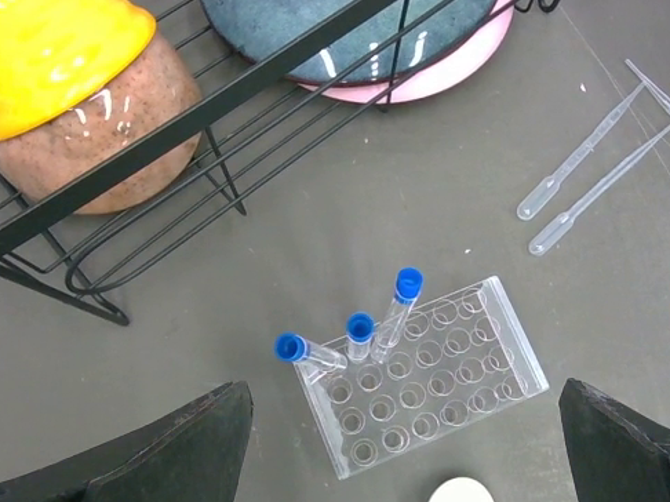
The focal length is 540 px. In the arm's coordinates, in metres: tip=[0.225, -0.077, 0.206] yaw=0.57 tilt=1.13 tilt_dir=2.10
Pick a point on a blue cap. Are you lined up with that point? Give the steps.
Blue cap: pixel (410, 280)
Where the gripper would land if lowered vertically: (384, 436)
Error right in the picture ≈ 0.010 m
Error up in the picture ≈ 0.072 m
Picture right, in the arm's axes = (cos(yaw), sin(yaw)) = (cos(0.57), sin(0.57)) = (0.842, 0.540)
Picture up, in the arm's axes = (-sin(yaw), cos(yaw)) = (-0.540, 0.842)
Move = error right × picture right + error up × picture up = 0.010 × (0.842, 0.540) + 0.072 × (-0.540, 0.842) = (-0.030, 0.066) m
Target = tip + move = (0.225, -0.077) + (-0.030, 0.066) = (0.195, -0.011) m
Distance to move = √((-0.030)² + 0.066²) = 0.072 m
Lined up (within 0.02 m)? 0.072 ≥ 0.02, so no
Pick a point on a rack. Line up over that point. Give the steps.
Rack: pixel (14, 239)
Where the gripper would land if lowered vertically: (384, 436)
Error right in the picture ≈ -0.143 m
Error up in the picture ≈ 0.063 m
Picture right, in the arm's axes = (cos(yaw), sin(yaw)) = (cos(0.57), sin(0.57)) = (0.842, 0.540)
Picture up, in the arm's axes = (-sin(yaw), cos(yaw)) = (-0.540, 0.842)
Move = error right × picture right + error up × picture up = -0.143 × (0.842, 0.540) + 0.063 × (-0.540, 0.842) = (-0.154, -0.024) m
Target = tip + move = (0.225, -0.077) + (-0.154, -0.024) = (0.071, -0.101) m
Distance to move = √((-0.154)² + (-0.024)²) = 0.156 m
Lined up before moving (within 0.02 m)? 0.156 ≥ 0.02, so no
